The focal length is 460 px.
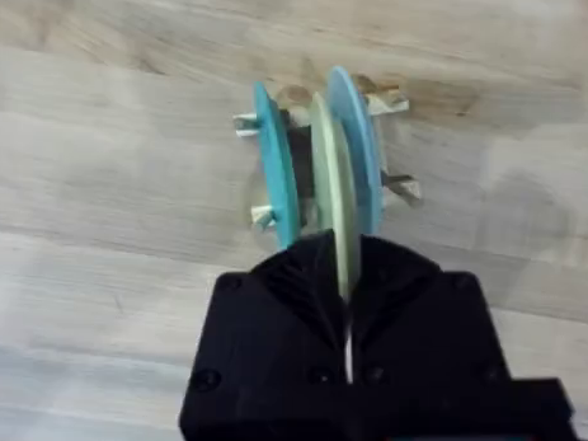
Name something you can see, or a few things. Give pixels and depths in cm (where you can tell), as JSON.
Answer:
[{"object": "teal plate", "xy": [271, 168]}, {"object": "dish rack", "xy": [391, 107], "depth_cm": 32.4}, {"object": "light blue plate", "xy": [358, 141], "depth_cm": 23.2}]

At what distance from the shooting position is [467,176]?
0.348 m

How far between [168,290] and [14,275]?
0.117 metres

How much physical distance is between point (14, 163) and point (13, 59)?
0.075m

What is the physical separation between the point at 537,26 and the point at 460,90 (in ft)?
0.241

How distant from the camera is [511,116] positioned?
1.107 feet

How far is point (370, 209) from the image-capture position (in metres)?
0.232

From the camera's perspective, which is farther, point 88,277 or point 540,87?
point 88,277

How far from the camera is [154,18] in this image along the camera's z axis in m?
0.341

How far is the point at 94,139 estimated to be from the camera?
1.180 ft

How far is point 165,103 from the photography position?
1.154 feet

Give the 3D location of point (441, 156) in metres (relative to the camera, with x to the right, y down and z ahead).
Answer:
(0.113, -0.049, 0.346)

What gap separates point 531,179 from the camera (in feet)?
1.133

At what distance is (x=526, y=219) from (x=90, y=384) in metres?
0.374

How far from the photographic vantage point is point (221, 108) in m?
0.350

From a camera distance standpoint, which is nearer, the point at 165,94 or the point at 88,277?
the point at 165,94

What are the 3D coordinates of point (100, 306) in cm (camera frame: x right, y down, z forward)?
(-15.0, 6.8, 38.4)

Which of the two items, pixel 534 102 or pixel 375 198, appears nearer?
pixel 375 198
